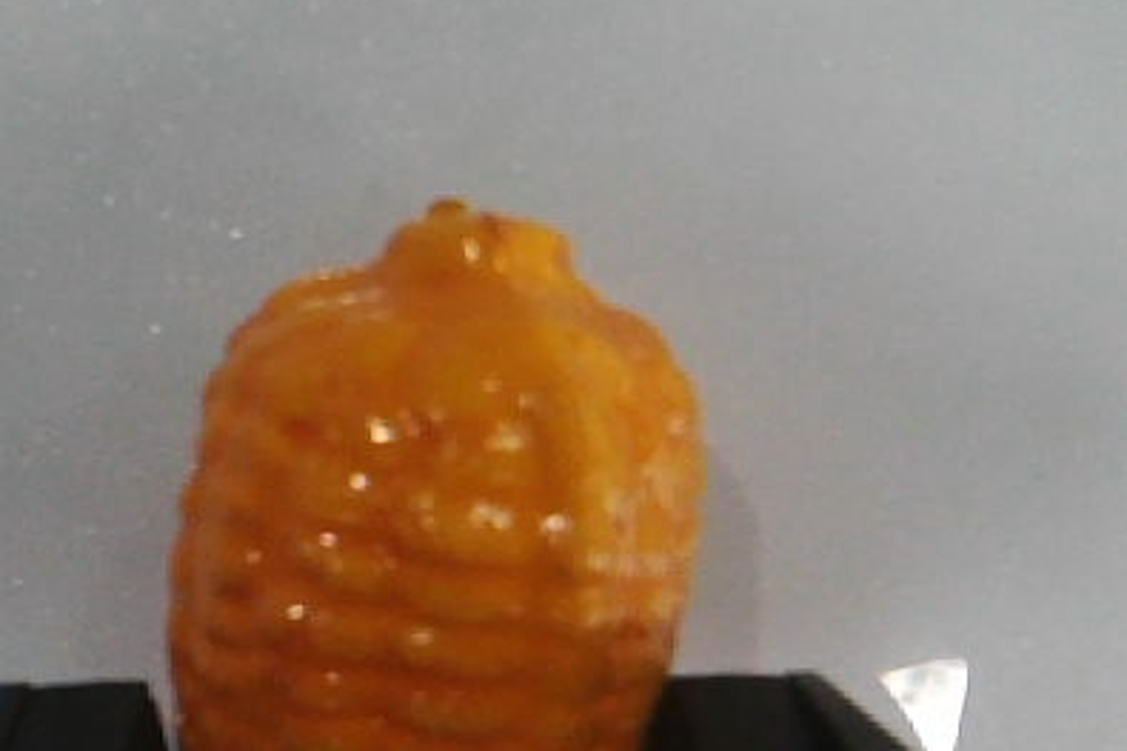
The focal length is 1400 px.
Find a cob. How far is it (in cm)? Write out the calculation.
Pixel: (429, 526)
Edges: (169, 642), (653, 703)
Size in the image = sqrt((653 - 169)**2 + (703 - 642)**2) = 488 px
Physical size ~ 3.7 cm
Depth = focal length * physical size / size in the image = 1400 * 3.7 / 488 = 10.6 cm
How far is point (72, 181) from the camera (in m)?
0.15
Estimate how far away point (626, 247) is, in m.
0.15
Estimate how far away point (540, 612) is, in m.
0.10
